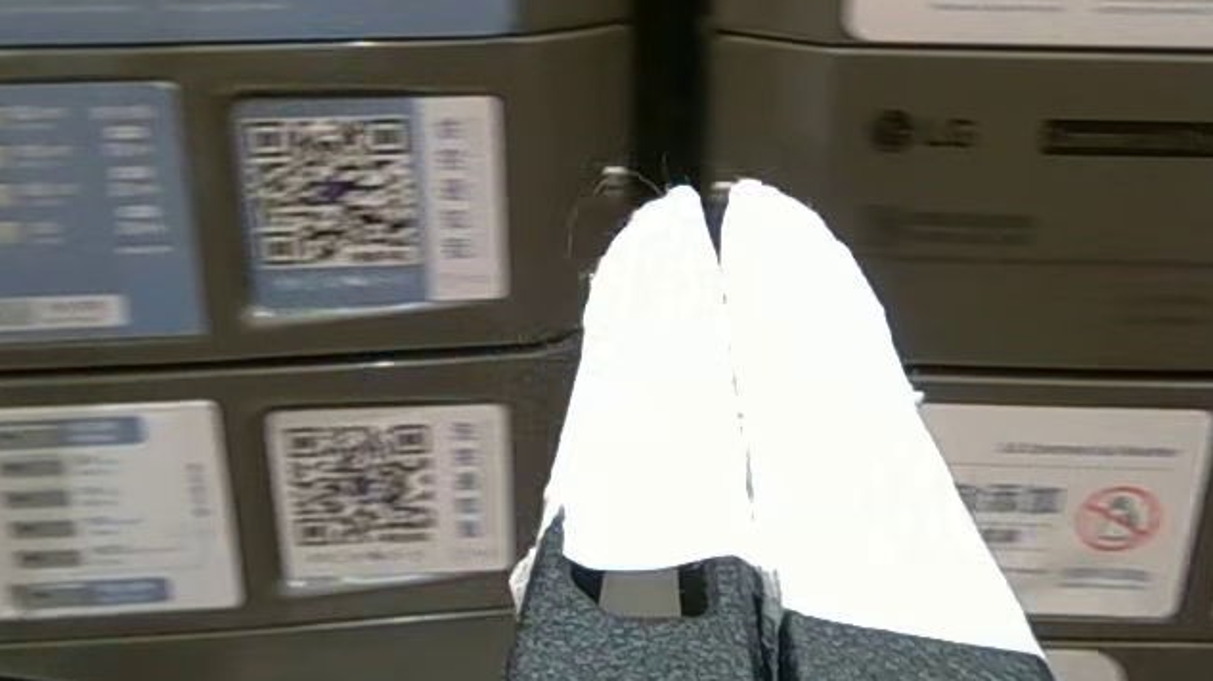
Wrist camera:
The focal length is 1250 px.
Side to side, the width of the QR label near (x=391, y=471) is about 100 millimeters.
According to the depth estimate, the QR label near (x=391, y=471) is 542 millimeters from the camera.
